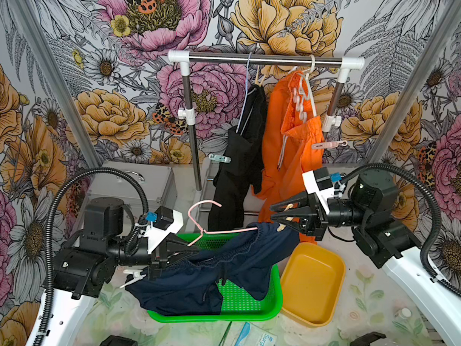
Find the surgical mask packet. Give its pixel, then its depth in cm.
(255, 345), 78.9 cm
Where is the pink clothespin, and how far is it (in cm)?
(316, 145), 67.4 cm
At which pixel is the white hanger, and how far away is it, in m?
(310, 93), 0.705 m
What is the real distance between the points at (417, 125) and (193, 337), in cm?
99.8
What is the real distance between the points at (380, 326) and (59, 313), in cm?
83.8
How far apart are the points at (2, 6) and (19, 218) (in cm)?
55.4
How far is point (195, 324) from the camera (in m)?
0.825
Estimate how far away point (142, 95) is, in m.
1.018
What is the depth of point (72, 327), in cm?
42.7
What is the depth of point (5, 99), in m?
0.749
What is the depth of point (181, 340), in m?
0.802
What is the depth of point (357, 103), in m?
1.050
